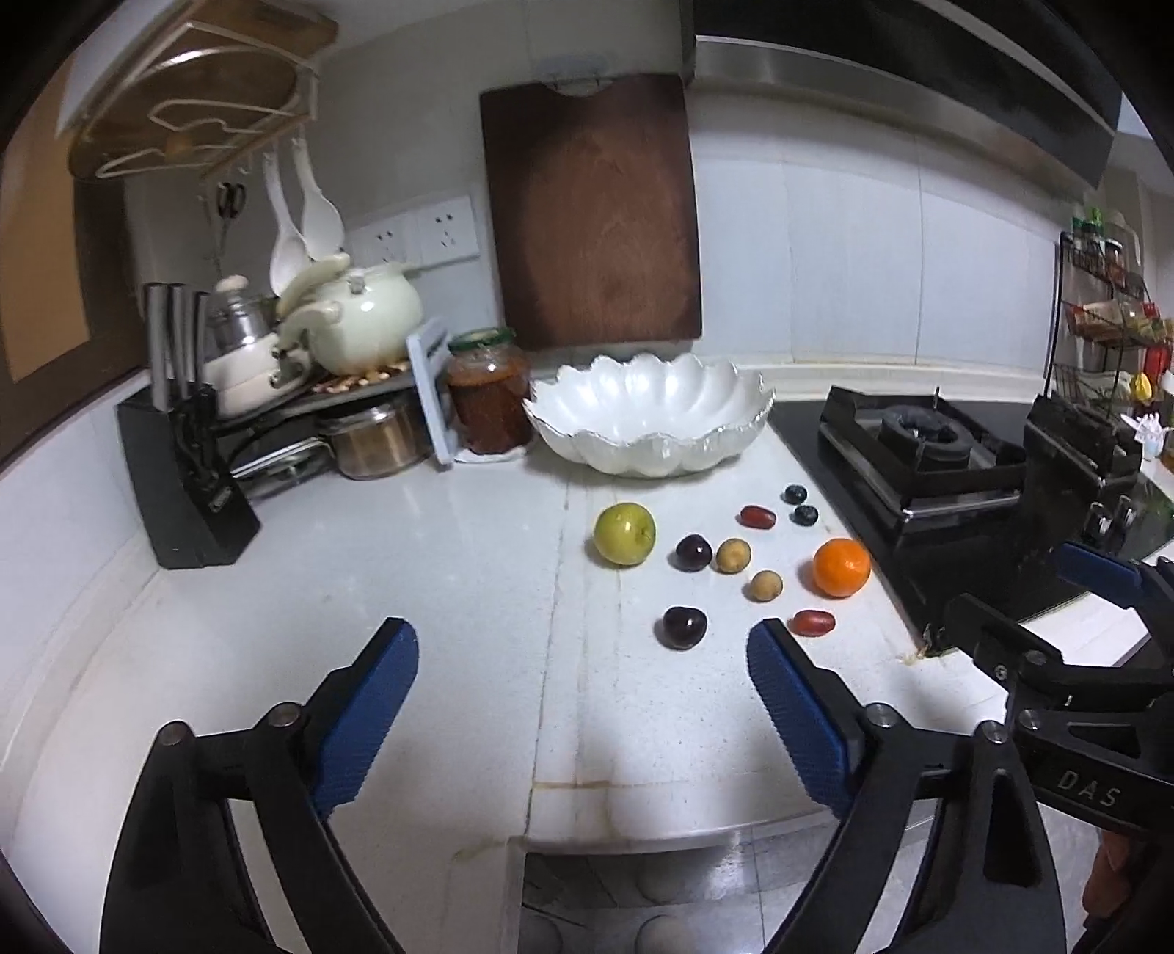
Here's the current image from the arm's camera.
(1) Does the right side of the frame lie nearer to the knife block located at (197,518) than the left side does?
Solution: No.
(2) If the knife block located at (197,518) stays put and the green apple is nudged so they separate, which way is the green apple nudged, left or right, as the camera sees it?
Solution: Right.
